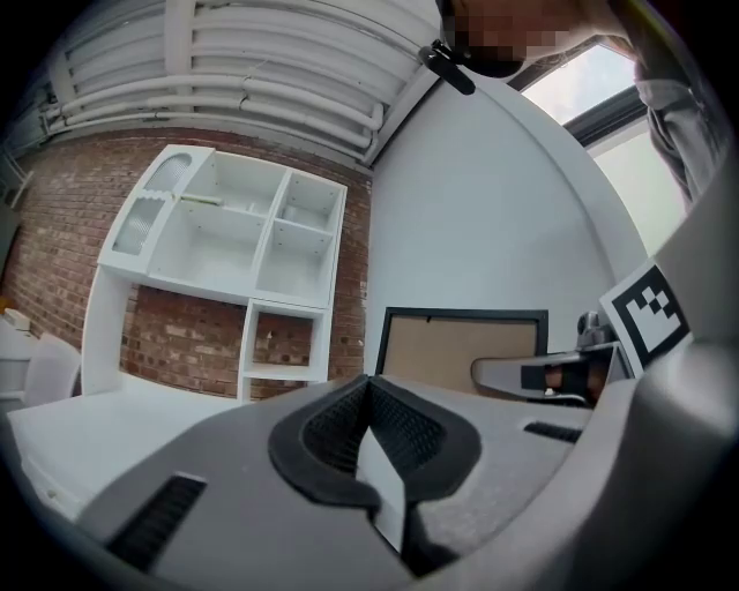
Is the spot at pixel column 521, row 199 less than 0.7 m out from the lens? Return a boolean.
True
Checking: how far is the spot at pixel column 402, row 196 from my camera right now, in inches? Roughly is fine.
35
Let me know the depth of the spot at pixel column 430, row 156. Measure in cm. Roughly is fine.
73
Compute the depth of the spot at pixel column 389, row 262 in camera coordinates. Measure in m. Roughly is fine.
0.90
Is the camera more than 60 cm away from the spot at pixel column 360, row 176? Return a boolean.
True
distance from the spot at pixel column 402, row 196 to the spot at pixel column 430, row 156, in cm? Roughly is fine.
26
